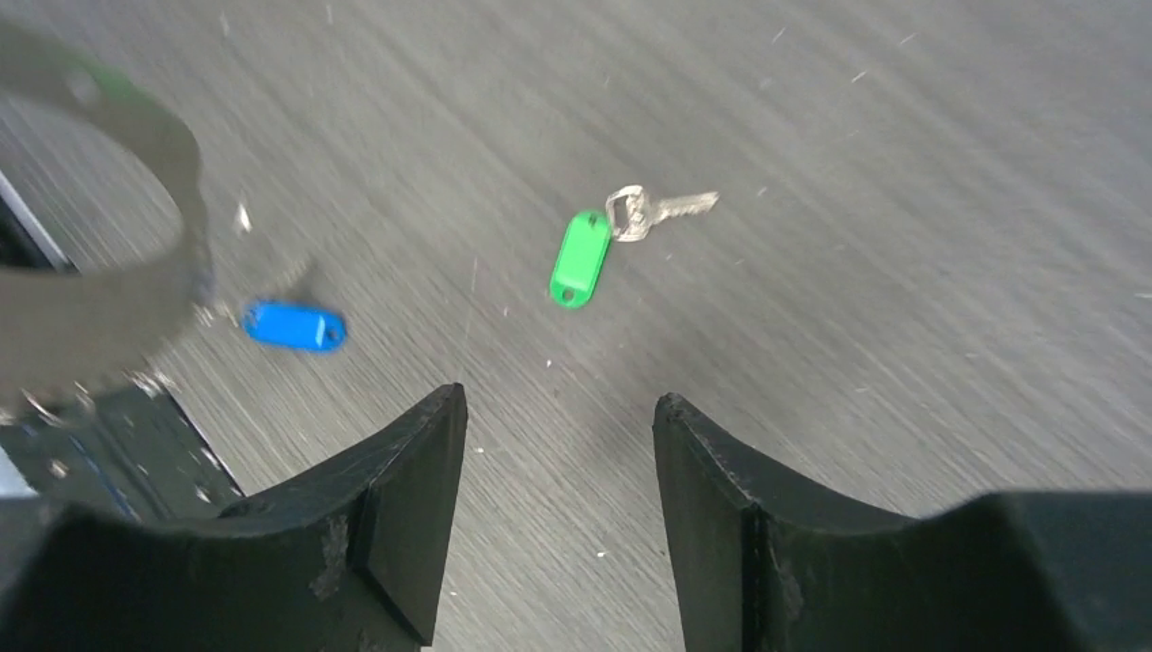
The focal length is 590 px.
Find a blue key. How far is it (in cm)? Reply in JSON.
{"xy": [294, 326], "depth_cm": 30.2}
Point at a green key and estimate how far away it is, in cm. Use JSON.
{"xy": [582, 254], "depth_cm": 29.0}
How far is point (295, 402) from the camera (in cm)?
31.8
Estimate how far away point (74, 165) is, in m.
0.361
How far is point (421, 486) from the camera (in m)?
0.106
